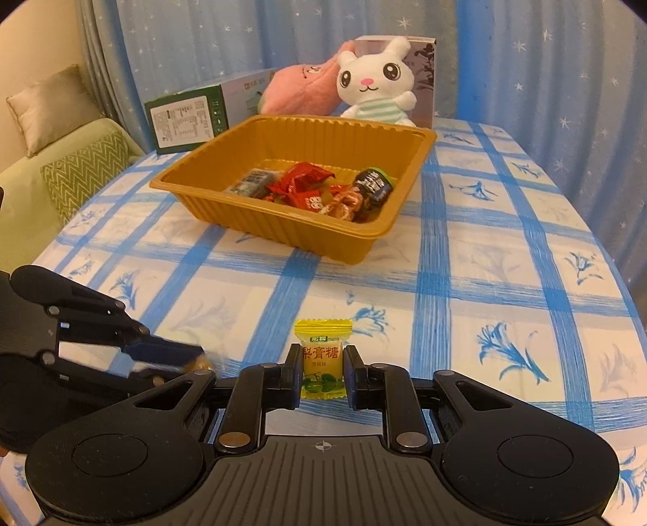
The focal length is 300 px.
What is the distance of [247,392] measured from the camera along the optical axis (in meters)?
0.08

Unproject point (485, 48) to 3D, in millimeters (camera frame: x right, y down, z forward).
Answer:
(367, -521, 457)

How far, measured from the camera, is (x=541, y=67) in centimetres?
39.5

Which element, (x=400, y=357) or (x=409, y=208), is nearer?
(x=400, y=357)

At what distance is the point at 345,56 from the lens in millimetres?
405

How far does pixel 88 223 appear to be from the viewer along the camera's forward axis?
1.260 feet

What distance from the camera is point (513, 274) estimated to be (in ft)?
0.78

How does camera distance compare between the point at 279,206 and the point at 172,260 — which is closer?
the point at 279,206

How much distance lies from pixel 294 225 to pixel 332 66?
0.39 m

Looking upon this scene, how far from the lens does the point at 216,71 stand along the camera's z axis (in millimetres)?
781

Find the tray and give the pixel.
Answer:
(226, 210)

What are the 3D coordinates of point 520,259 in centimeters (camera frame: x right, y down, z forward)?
(19.4, -2.0, 25.1)

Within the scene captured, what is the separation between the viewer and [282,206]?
0.23 m

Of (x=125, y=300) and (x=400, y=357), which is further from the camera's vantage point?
(x=125, y=300)

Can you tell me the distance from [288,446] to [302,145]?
1.327ft

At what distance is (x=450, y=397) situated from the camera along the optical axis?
72mm

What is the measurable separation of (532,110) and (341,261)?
0.62 meters

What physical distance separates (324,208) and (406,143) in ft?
0.50
